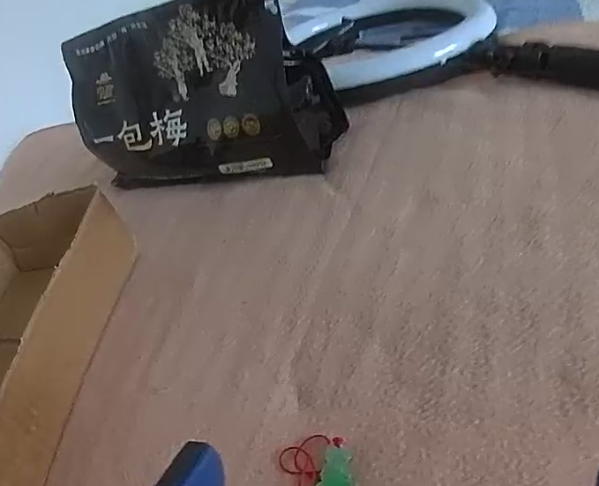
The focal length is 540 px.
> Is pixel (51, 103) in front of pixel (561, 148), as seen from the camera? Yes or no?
no
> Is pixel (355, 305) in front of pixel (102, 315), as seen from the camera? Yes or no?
yes
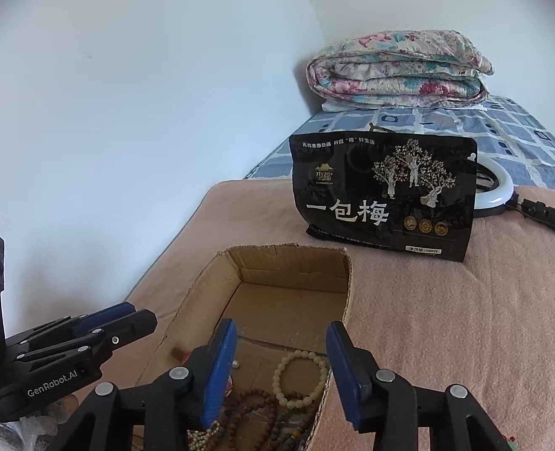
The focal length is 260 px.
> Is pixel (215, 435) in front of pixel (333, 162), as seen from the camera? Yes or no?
yes
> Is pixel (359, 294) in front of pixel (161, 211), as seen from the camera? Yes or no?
yes
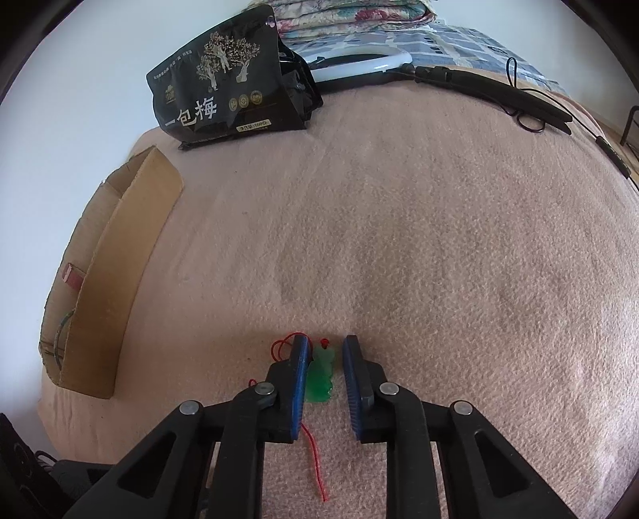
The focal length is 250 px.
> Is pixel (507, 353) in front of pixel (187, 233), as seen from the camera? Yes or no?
yes
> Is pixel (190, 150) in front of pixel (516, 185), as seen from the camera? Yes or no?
no
